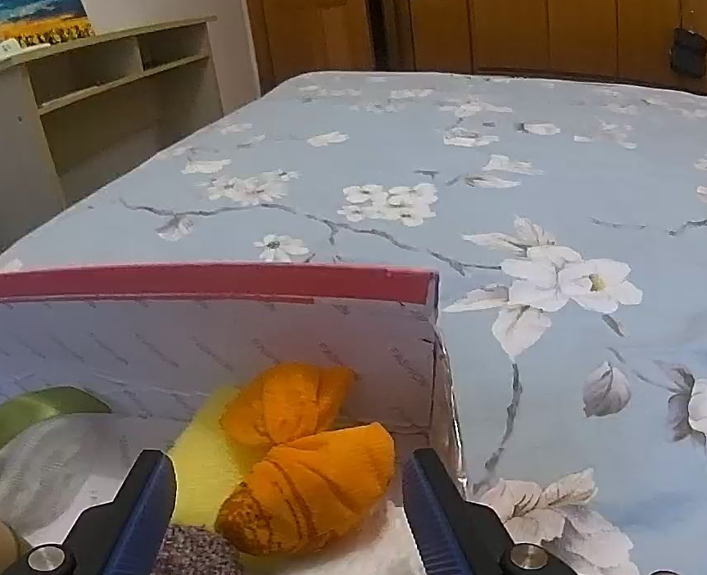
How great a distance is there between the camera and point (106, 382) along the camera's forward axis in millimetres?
225

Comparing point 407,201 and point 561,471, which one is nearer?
point 561,471

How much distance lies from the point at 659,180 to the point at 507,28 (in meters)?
2.292

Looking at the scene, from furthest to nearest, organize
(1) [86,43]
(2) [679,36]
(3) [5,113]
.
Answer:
(2) [679,36]
(1) [86,43]
(3) [5,113]

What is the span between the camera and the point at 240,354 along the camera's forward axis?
0.650ft

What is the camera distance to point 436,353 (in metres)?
0.180

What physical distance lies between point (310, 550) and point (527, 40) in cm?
279.1

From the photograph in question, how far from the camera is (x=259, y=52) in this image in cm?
320.2

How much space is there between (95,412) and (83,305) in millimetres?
57

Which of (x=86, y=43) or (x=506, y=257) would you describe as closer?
(x=506, y=257)

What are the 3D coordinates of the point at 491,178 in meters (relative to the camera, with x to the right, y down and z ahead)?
(0.137, -0.108, 0.476)

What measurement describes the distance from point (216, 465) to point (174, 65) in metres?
1.929

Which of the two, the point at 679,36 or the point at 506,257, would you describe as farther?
the point at 679,36

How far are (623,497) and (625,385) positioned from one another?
6.1 centimetres

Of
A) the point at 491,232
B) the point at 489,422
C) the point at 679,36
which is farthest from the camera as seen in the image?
the point at 679,36

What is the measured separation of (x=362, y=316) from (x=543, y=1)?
2.738 metres

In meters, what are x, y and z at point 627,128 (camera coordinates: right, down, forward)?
(0.445, -0.261, 0.701)

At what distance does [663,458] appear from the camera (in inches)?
7.13

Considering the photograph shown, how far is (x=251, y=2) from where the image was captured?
3007 millimetres

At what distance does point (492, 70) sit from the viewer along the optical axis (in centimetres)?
250.1

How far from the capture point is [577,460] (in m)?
0.187

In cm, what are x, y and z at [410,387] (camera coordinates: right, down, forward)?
(2.3, 3.9, 19.5)

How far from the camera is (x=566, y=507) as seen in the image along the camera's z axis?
16.8 cm
